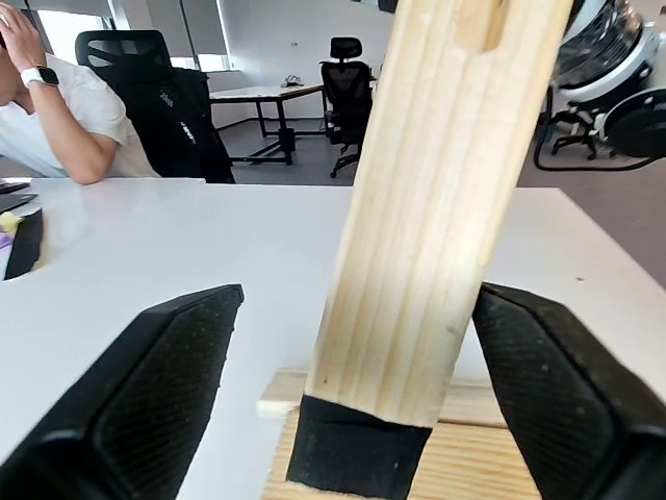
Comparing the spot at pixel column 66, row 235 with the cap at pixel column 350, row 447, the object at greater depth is the spot at pixel column 66, row 235.
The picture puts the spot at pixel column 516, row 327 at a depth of 71 millimeters.
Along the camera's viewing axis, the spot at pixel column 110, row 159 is 789 millimeters out.
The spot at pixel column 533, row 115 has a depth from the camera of 85 millimeters.
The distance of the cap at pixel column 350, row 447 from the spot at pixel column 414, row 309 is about 47 millimeters.
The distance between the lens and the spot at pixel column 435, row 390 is 93 millimeters.
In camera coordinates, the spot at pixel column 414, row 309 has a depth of 91 millimeters.
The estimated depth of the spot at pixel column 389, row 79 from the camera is 89 millimeters.
